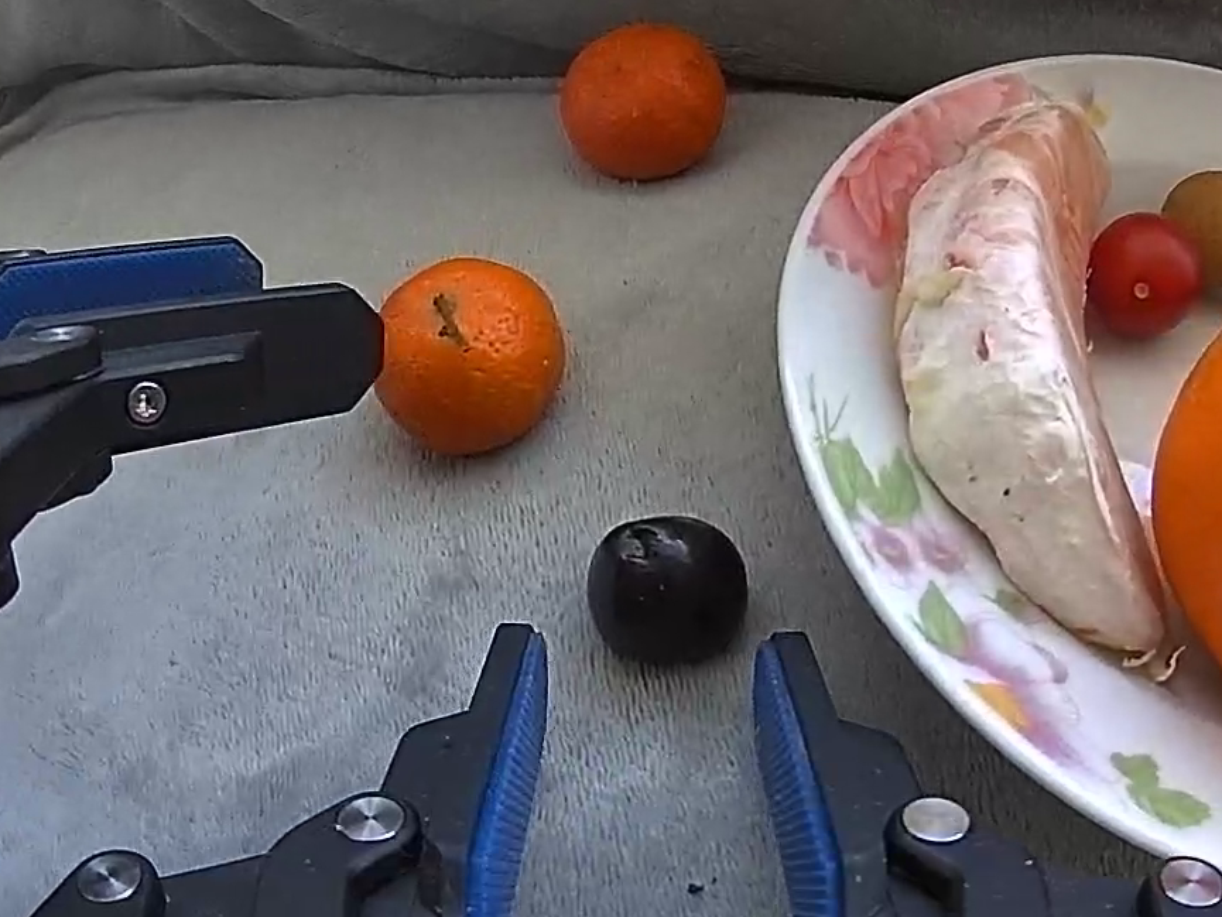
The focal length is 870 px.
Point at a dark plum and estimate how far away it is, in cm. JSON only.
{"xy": [667, 589], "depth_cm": 12.4}
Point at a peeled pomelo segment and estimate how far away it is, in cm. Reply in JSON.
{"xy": [1017, 377], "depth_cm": 10.9}
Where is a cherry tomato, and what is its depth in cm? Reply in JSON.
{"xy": [1145, 274], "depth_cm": 14.1}
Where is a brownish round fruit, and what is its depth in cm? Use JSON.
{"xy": [1218, 229], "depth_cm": 14.5}
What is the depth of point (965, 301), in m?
0.119
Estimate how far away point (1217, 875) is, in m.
0.063
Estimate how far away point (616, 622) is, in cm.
12.8
